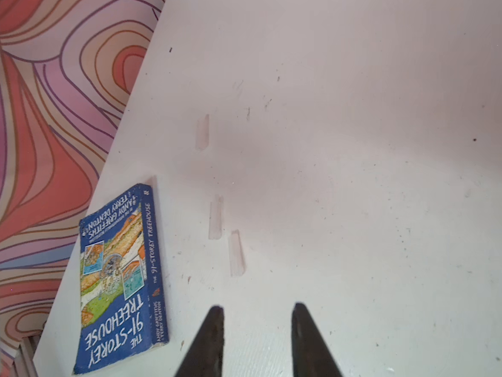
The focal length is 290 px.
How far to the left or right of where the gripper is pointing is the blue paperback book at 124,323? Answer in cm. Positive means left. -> 16.6
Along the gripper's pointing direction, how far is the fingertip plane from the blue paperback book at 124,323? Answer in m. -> 0.164
